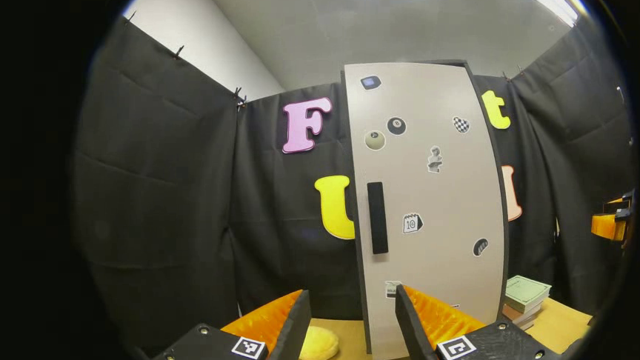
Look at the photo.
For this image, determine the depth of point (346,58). Approx. 2.50 m
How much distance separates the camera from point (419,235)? Approx. 0.50 m
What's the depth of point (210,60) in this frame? Approx. 1.67 m
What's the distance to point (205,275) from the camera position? Approx. 0.97 m
